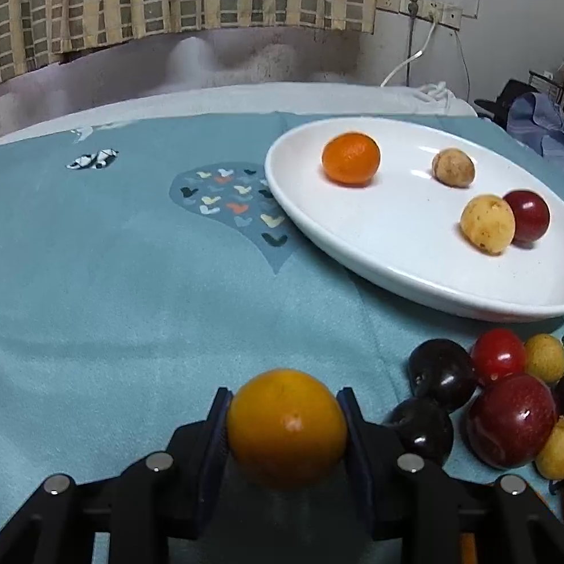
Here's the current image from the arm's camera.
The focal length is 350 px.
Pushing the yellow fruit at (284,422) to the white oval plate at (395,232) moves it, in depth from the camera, farther
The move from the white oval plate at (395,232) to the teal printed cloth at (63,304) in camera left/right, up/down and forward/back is 8 inches left, 2 inches down and 2 inches back.
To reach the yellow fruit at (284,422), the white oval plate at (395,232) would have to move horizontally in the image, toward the left.
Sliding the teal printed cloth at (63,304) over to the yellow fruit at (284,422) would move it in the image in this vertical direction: down.
